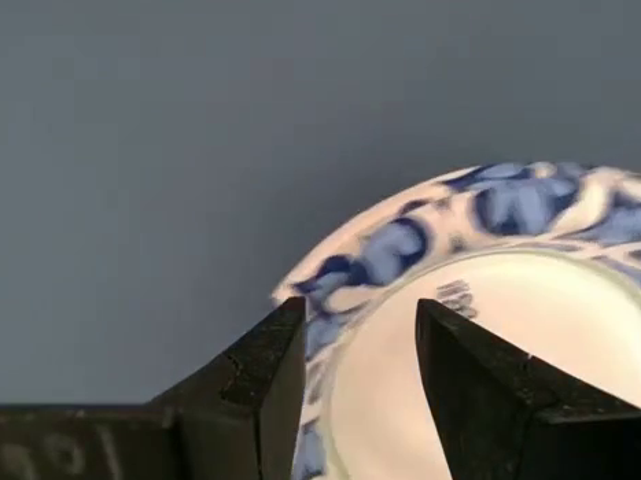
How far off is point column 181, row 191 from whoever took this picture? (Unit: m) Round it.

0.16

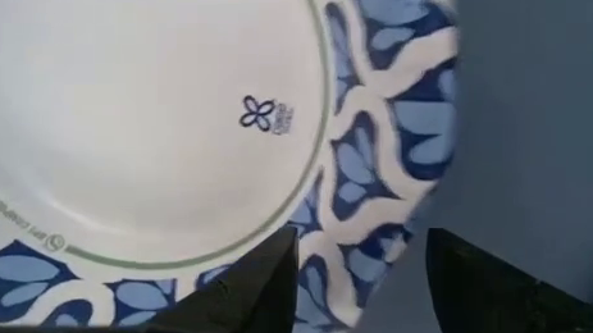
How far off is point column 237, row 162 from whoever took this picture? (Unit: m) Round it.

0.14

